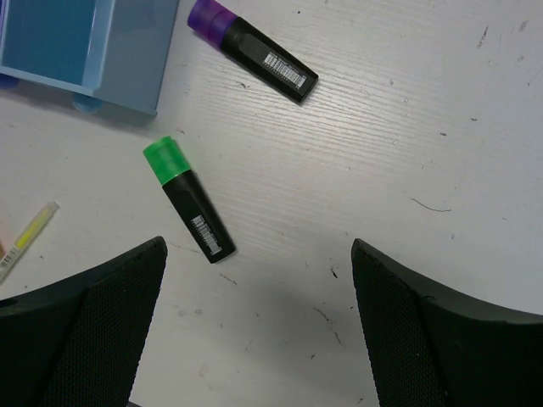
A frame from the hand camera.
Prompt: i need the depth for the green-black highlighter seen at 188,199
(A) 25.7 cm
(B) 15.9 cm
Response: A

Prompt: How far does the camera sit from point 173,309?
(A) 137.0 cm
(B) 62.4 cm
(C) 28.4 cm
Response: C

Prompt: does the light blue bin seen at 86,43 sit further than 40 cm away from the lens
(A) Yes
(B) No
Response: B

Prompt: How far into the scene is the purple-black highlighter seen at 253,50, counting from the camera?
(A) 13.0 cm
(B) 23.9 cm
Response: B

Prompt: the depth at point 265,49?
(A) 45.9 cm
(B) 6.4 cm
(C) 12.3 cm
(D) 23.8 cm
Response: D

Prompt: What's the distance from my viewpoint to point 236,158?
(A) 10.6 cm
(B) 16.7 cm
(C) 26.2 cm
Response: C

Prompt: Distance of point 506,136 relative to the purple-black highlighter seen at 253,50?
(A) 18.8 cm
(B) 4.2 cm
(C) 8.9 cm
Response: A

